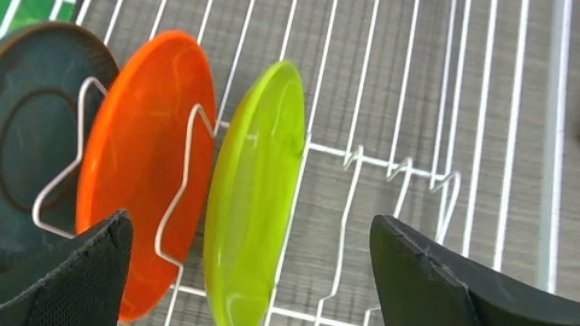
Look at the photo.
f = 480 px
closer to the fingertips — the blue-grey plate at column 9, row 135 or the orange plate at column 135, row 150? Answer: the orange plate
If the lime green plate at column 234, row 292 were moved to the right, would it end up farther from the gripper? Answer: no
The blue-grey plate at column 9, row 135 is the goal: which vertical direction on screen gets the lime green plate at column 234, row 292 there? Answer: up
